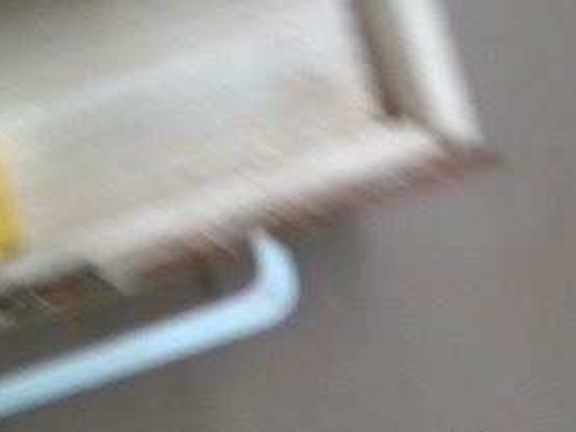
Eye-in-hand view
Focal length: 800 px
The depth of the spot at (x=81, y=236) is 302 mm.
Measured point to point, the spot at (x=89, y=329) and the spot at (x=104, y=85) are 174 mm apart.
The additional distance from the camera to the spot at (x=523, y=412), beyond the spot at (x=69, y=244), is 187 mm.
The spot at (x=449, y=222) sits 476 mm from the camera.
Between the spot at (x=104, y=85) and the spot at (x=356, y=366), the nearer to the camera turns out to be the spot at (x=104, y=85).
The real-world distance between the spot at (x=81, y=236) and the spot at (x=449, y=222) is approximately 246 mm.
